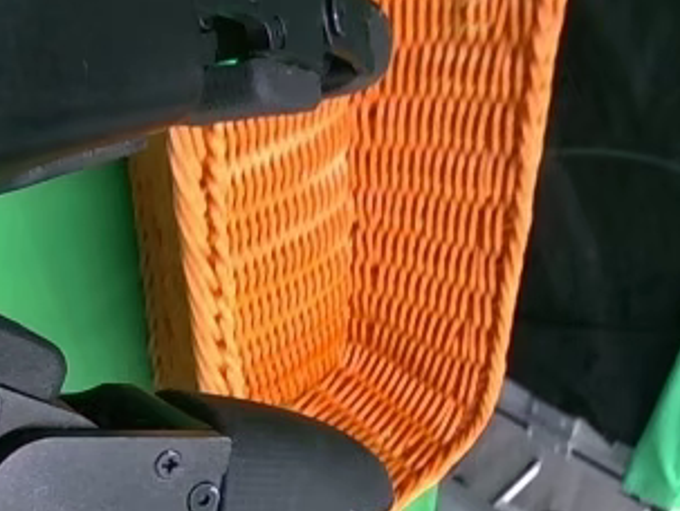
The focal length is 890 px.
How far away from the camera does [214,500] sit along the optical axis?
10.5 cm

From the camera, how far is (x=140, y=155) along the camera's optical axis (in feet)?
1.061

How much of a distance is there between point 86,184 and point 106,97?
26.1 centimetres

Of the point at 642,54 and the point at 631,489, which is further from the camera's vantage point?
the point at 631,489

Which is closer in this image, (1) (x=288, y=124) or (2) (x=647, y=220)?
(1) (x=288, y=124)

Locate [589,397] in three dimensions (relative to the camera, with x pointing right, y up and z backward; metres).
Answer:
(0.291, -0.170, -1.066)

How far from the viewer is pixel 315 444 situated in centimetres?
12.0

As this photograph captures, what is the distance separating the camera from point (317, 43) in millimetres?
134

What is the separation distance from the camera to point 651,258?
3.076 ft

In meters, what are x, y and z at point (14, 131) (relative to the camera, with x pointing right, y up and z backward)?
(-0.027, 0.010, -0.071)

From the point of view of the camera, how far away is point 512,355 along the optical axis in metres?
1.114

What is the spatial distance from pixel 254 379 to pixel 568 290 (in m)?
0.647

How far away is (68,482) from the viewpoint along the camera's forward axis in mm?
91

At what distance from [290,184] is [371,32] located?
10.08 inches

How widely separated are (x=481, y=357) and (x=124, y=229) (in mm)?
211

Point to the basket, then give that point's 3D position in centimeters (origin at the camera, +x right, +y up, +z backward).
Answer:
(389,220), at (2.3, 1.7, -45.3)

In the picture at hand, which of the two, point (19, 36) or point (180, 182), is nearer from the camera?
point (19, 36)

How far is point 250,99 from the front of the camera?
0.403ft
